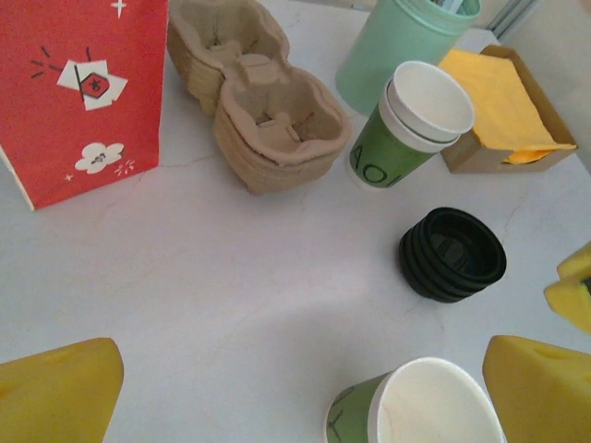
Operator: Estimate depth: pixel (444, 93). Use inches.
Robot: 13.9 inches
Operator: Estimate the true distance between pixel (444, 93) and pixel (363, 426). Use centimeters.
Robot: 30.3 centimeters
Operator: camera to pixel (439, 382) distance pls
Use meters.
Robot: 0.244 meters
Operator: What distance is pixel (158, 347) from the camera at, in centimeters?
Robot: 27.9 centimeters
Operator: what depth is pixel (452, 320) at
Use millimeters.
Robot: 381 millimeters
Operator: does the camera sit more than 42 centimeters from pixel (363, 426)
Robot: no
